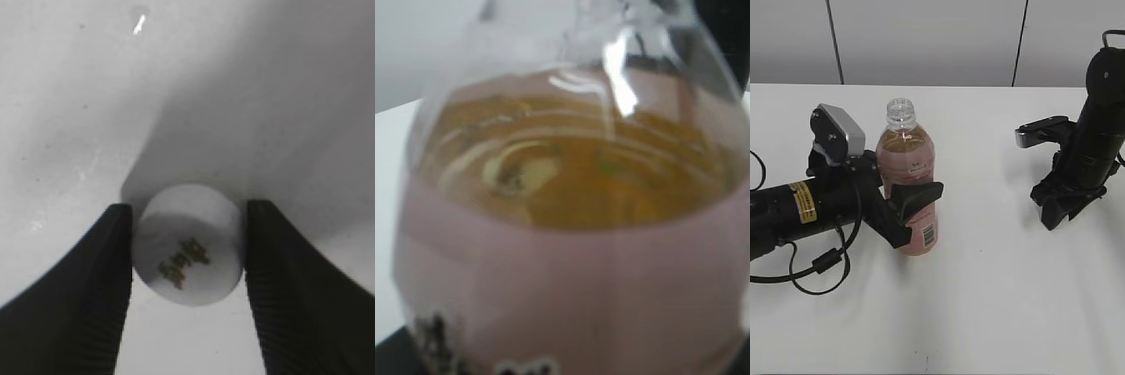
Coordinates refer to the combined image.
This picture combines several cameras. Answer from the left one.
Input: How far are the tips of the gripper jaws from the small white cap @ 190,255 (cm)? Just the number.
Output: 1.5
